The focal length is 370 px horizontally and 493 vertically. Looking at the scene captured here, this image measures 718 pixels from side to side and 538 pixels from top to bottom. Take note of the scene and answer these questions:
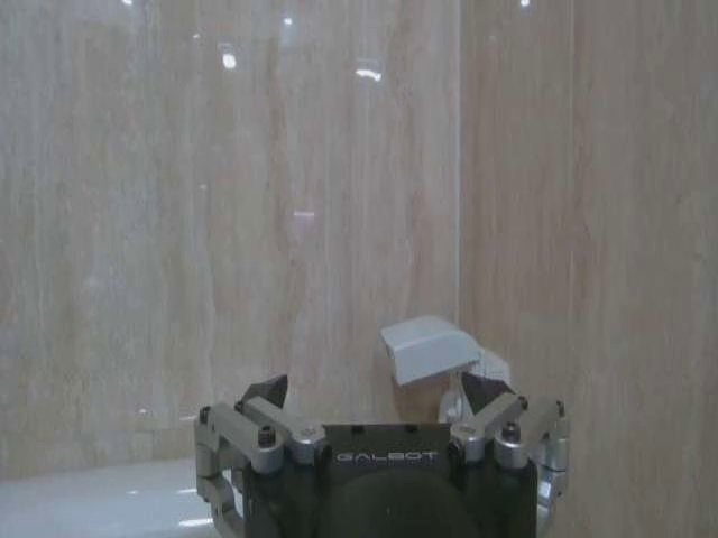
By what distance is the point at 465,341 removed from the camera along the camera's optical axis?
43.0 centimetres

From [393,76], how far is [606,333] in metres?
0.404

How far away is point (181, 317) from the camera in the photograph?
50.0 centimetres

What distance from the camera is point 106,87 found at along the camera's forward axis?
0.493 meters

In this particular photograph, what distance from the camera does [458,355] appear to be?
42.8 cm

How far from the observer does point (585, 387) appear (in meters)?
0.322

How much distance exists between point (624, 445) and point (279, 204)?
0.442 m

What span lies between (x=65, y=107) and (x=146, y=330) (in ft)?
0.812

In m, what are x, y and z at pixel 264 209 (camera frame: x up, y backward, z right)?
(0.071, -0.521, -0.139)

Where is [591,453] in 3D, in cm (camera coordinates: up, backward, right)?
(-11.7, -31.4, 20.0)

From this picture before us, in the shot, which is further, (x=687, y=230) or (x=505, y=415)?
(x=687, y=230)

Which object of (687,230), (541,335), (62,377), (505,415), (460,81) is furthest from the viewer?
(460,81)

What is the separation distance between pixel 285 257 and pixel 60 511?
31.7cm

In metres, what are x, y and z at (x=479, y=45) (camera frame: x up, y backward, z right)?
(0.244, -0.514, 0.167)

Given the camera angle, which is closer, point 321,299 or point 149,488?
point 149,488

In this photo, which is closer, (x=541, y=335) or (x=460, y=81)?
(x=541, y=335)

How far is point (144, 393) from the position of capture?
1.609ft

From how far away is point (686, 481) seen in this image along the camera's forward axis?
23.8cm

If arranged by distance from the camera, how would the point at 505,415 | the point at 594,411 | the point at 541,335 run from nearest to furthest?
the point at 505,415, the point at 594,411, the point at 541,335

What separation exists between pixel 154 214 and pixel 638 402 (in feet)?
1.833

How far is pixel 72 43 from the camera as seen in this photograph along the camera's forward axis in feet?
1.605

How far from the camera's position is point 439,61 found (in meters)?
0.577
